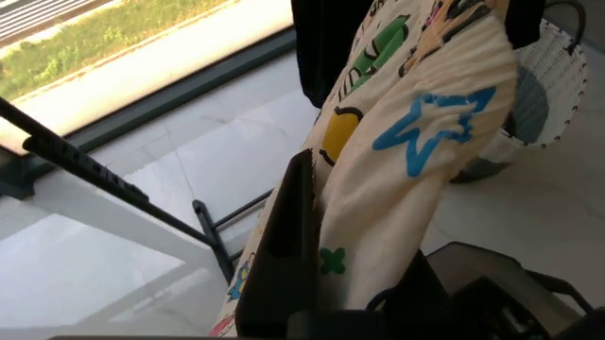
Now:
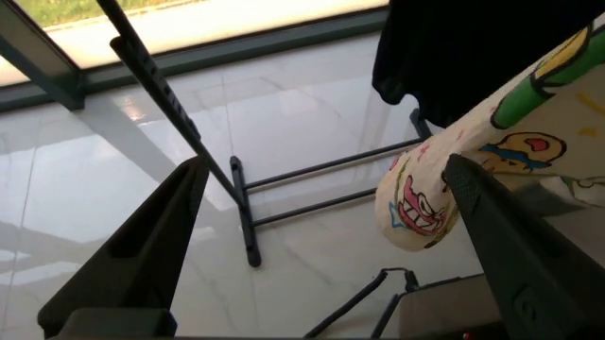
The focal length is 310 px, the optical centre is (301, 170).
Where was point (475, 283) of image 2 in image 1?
[440, 257]
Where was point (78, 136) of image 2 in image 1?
[36, 222]
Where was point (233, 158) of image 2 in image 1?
[194, 202]
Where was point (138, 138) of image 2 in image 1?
[97, 207]
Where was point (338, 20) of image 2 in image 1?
[262, 44]
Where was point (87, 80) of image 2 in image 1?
[31, 165]
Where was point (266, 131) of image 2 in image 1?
[220, 167]
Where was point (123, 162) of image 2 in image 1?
[88, 235]
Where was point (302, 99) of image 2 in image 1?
[247, 127]
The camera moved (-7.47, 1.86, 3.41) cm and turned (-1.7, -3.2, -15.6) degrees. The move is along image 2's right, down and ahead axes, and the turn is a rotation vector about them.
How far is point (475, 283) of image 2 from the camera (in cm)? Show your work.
In image 1: (440, 257)
Lens distortion: small
Corrected for the turn = (440, 257) rotated by (1.7, 3.2, 15.6) degrees = (432, 286)
Shift in x = 432 - 475 = -43 px
Pixels from centre = 432 - 301 = 131 px
Depth = (focal length * move right - pixels from centre * move ahead) / shift = (310 * (-7.47) - 131 * 3.41) / (-43) = (-2315.7 - 446.71) / (-43) = -2762.41 / (-43) = 64.2 cm
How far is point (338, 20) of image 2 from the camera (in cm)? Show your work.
In image 1: (262, 44)
Lens distortion: small
Corrected for the turn = (262, 44) rotated by (1.7, 3.2, 15.6) degrees = (316, 30)
Shift in x = 316 - 338 = -22 px
Pixels from centre = 316 - 301 = 15 px
Depth = (focal length * move right - pixels from centre * move ahead) / shift = (310 * (-7.47) - 15 * 3.41) / (-22) = (-2315.7 - 51.15) / (-22) = -2366.85 / (-22) = 107.6 cm
